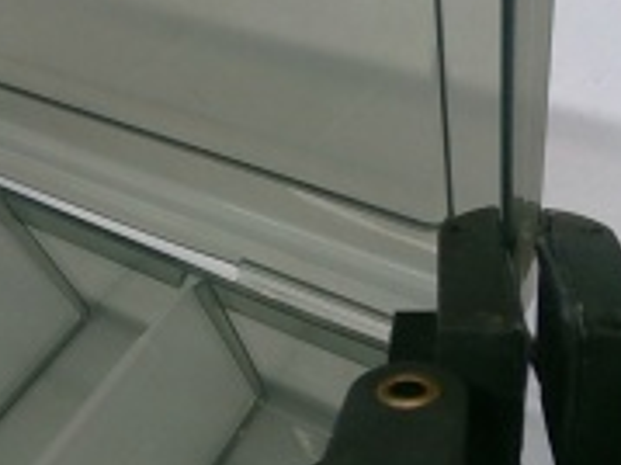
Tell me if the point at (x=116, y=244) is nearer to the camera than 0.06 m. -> no
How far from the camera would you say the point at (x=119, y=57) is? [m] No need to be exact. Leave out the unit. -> 0.12
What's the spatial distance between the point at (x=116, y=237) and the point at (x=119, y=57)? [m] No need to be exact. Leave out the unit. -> 0.03
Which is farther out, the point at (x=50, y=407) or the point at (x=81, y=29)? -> point at (x=50, y=407)
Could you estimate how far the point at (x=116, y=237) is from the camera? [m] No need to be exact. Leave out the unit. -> 0.14
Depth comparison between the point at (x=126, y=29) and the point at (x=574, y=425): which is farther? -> point at (x=126, y=29)
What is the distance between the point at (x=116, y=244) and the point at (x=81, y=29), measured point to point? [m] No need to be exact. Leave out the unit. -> 0.04
